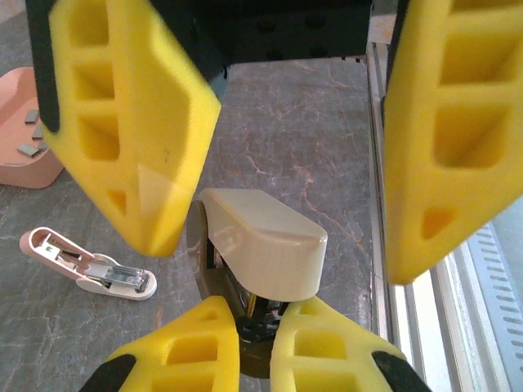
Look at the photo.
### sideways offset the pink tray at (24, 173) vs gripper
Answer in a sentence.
Lining my fingers up with the pink tray at (24, 173) takes a sideways move of 253 millimeters to the left.

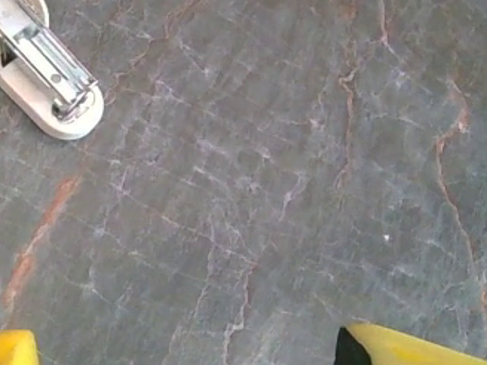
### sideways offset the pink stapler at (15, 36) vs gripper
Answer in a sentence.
Lining my fingers up with the pink stapler at (15, 36) takes a sideways move of 62 millimeters to the left.

